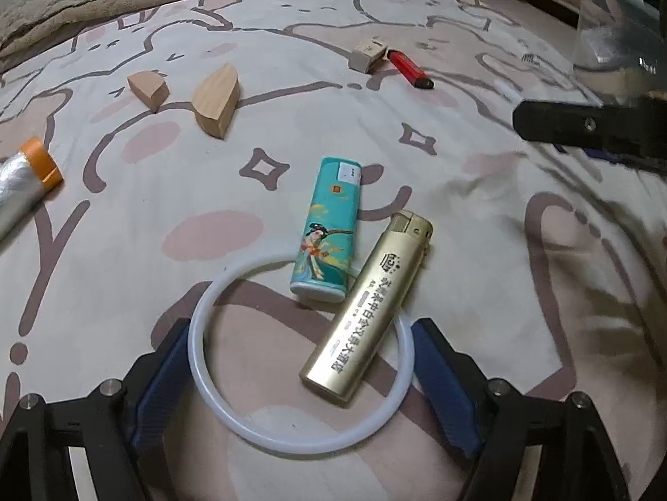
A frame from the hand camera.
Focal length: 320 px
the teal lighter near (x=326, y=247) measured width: 2cm
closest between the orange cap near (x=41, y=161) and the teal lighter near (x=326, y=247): the teal lighter
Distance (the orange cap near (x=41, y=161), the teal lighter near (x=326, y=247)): 19cm
